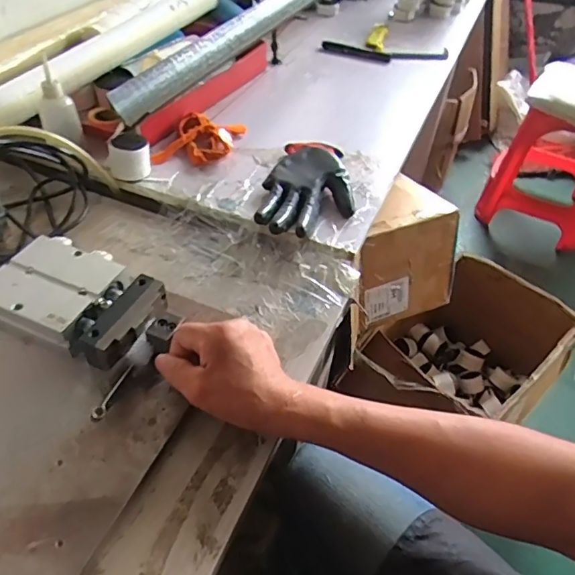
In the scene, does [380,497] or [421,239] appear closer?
[380,497]

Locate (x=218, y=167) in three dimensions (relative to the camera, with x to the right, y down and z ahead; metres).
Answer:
(-0.097, -0.170, 0.708)

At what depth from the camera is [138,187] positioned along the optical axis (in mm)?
668

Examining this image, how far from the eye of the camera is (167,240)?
62.0 centimetres

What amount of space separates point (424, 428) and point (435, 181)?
1.63 metres

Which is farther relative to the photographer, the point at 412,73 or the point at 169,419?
the point at 412,73

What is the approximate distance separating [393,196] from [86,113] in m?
0.53

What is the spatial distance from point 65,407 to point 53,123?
40.8 centimetres

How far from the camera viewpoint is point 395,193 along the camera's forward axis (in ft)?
3.04

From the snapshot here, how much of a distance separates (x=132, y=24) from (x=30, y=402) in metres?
0.65

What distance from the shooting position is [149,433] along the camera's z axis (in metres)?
0.43

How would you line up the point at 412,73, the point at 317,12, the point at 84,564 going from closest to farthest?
the point at 84,564 < the point at 412,73 < the point at 317,12

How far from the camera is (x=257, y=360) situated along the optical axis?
0.42m

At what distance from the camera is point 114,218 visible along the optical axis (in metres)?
0.65

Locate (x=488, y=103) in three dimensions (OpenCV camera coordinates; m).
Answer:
(0.899, -0.824, 2.247)

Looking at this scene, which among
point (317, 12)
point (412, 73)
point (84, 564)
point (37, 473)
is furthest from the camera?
point (317, 12)

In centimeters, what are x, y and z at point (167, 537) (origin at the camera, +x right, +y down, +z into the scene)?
(-9.2, 19.2, 38.4)

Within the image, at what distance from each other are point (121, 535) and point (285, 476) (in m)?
0.22

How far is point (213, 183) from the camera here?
678 mm

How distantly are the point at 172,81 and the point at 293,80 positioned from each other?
0.985 ft

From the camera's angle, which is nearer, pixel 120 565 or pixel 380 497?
pixel 120 565

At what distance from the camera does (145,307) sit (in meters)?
0.47

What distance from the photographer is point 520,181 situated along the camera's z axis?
225.9 centimetres
